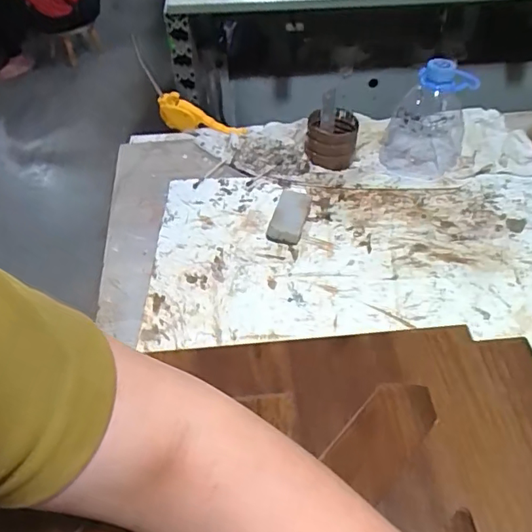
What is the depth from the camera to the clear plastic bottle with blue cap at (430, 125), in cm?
62.9
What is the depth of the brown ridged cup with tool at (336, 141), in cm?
66.5
